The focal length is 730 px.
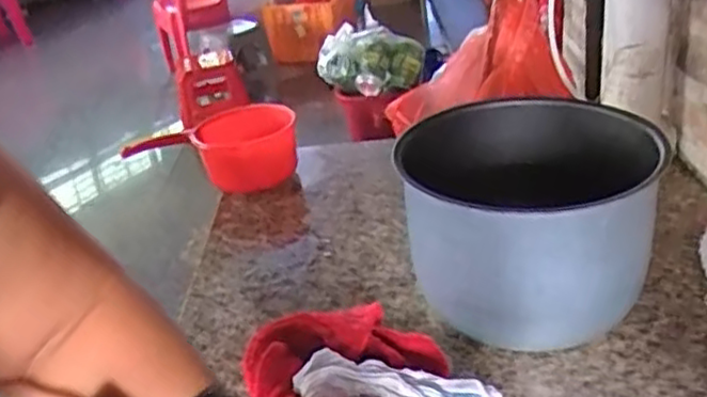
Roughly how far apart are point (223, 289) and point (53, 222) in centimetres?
45.8

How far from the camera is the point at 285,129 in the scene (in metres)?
1.010

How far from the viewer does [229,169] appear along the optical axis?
0.945 meters

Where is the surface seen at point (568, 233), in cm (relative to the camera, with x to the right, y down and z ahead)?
(16.2, 2.6, 55.3)

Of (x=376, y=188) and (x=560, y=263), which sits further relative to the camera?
(x=376, y=188)

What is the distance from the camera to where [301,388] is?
592mm

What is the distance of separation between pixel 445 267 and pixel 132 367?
0.332m

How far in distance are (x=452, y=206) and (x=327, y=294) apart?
234 millimetres

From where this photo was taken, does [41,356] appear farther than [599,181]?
No

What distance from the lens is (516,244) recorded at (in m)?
0.570

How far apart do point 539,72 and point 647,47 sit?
237 millimetres

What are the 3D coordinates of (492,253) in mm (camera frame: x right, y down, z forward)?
(111, 44, 586)

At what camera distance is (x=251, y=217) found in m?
0.928

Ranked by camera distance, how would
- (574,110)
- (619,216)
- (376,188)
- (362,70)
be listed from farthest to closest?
(362,70) → (376,188) → (574,110) → (619,216)

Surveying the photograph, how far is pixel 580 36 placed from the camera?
134.2 cm

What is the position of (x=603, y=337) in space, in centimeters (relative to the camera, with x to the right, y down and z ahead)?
(22.4, 12.4, 65.6)

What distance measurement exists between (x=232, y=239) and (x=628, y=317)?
0.452 m

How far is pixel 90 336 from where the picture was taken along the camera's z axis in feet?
1.143

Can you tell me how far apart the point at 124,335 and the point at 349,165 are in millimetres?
714

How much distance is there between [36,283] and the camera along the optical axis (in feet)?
1.094

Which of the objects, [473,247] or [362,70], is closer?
[473,247]

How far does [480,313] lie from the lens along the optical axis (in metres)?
0.630

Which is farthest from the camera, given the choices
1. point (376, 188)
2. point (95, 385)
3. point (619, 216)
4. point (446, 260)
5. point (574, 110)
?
point (376, 188)
